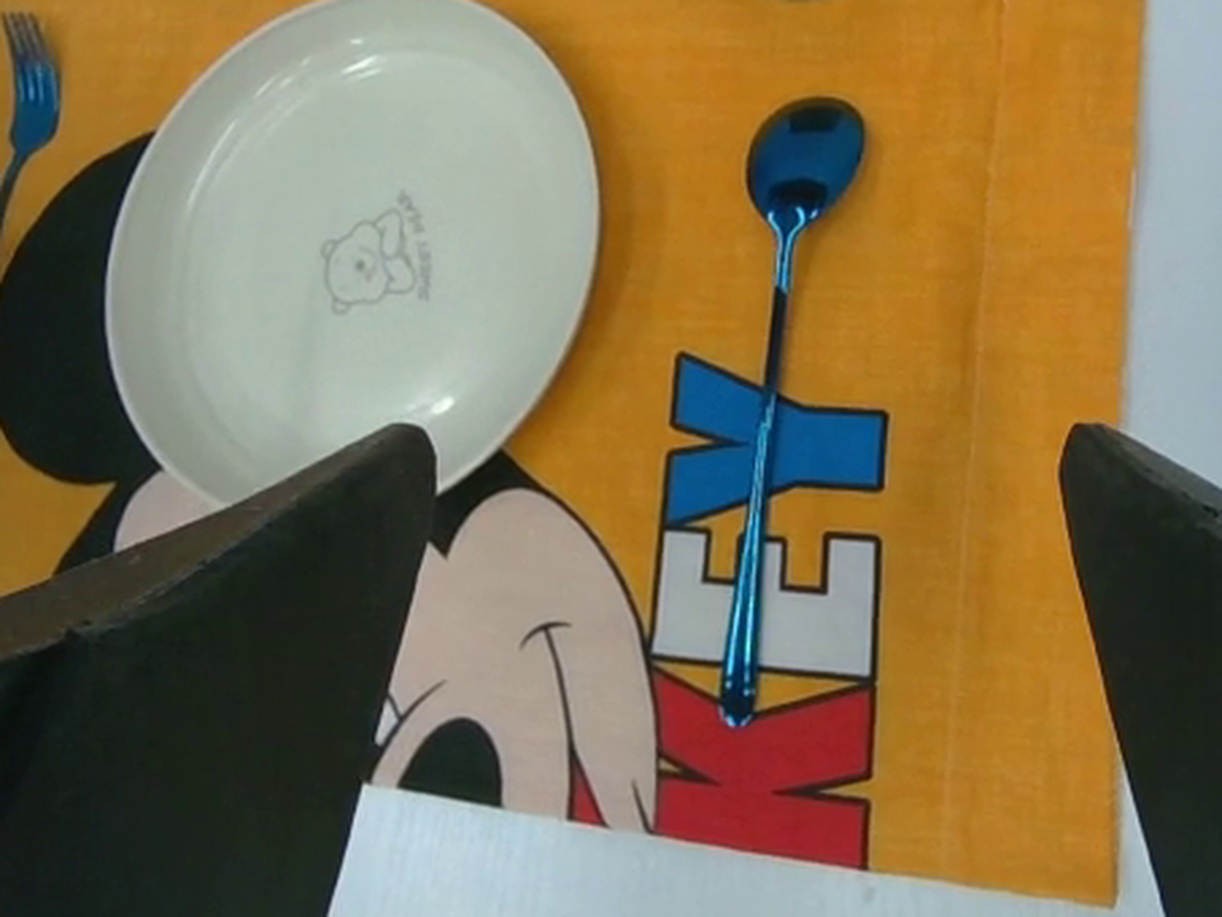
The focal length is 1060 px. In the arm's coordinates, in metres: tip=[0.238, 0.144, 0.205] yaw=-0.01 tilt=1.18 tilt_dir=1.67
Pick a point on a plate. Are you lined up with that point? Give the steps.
Plate: at (354, 227)
Going straight down, the gripper lands at: (912, 542)
Error right in the picture ≈ -0.204 m
Error up in the picture ≈ 0.119 m
Picture right, in the arm's axes = (cos(yaw), sin(yaw)) = (cos(-0.01), sin(-0.01)) = (1.000, -0.010)
Picture up, in the arm's axes = (-sin(yaw), cos(yaw)) = (0.010, 1.000)
Move = error right · picture right + error up · picture up = -0.204 · (1.000, -0.010) + 0.119 · (0.010, 1.000) = (-0.203, 0.121) m
Target = tip + move = (0.238, 0.144) + (-0.203, 0.121) = (0.035, 0.265) m
Length of the move = √((-0.203)² + 0.121²) = 0.236 m
Lined up (within 0.02 m)? 0.236 ≥ 0.02, so no
